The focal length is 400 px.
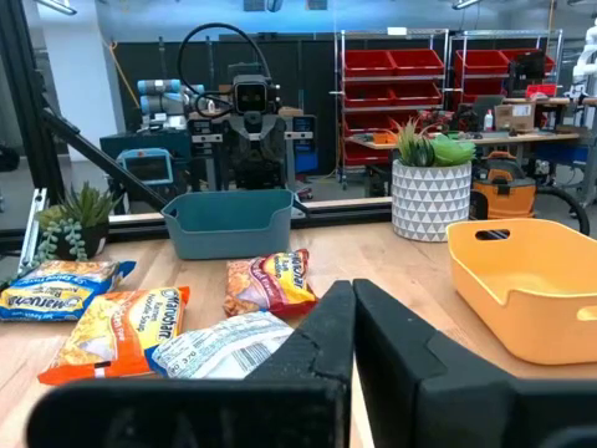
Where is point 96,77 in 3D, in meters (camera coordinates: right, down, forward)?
(-2.141, -1.550, 4.321)

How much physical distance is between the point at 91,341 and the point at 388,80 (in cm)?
388.7

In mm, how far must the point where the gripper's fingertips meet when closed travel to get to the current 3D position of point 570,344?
325

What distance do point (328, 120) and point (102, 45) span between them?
8.185ft

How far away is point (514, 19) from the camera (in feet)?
14.083

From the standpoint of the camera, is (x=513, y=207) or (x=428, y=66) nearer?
(x=513, y=207)

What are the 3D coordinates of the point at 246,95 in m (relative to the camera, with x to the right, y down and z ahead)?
(-0.073, -0.182, 0.574)

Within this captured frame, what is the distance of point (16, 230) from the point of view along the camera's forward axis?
74.6 centimetres

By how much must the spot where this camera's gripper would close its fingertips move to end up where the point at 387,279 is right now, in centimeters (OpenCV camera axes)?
(10.5, 5.5, 42.7)

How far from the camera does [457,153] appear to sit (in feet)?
2.044

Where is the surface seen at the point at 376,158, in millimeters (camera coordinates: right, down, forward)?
(680, -568, 3501)

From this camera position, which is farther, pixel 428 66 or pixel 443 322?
pixel 428 66

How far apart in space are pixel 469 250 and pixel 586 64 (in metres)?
3.433

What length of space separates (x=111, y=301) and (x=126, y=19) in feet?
15.101

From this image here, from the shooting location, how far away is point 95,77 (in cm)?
432.0

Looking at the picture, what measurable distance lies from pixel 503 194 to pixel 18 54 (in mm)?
2861

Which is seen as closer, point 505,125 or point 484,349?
point 484,349

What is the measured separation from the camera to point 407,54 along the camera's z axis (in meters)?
3.852

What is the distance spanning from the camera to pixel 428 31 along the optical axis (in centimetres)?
402.6

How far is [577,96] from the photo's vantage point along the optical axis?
305.1 cm

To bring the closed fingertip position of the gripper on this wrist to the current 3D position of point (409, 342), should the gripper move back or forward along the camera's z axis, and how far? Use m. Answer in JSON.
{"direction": "back", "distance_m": 0.041}

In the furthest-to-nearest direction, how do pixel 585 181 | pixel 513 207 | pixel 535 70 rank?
pixel 535 70, pixel 585 181, pixel 513 207

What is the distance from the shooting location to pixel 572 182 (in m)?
3.600

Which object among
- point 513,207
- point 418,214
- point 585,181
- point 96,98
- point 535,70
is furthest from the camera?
point 96,98

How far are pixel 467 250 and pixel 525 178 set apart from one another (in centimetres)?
278.8

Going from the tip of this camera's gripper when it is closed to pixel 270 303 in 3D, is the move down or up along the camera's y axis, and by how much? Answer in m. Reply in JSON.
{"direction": "down", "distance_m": 0.066}

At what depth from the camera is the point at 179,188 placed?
2697 mm
